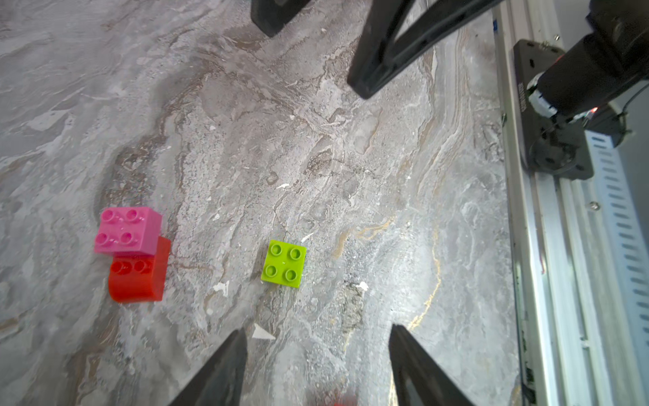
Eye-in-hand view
Seen from the wrist camera, the brick is offset from the fingertips by 0.03 meters left.
